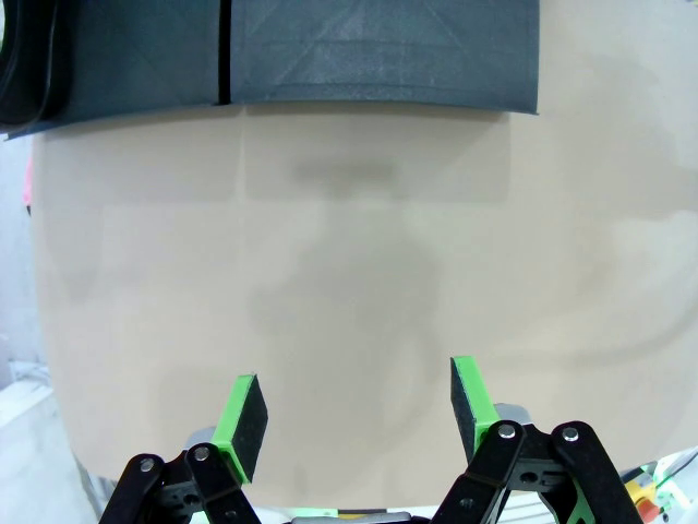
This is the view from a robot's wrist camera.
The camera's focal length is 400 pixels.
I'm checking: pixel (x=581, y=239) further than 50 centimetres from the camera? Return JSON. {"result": false}
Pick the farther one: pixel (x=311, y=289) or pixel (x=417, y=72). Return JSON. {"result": "pixel (x=311, y=289)"}
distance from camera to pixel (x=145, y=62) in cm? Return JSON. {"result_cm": 22.9}
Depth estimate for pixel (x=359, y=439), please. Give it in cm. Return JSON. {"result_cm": 34.7}
